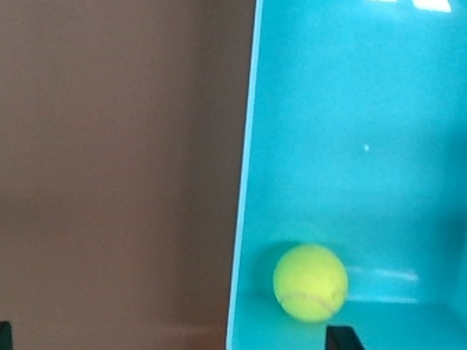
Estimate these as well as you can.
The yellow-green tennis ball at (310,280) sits 17.8 inches from the camera.
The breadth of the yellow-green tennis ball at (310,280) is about 2.5 inches.
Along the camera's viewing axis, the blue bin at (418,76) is 19.0 inches out.
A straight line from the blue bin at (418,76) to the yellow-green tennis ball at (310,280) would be 8.1 inches long.
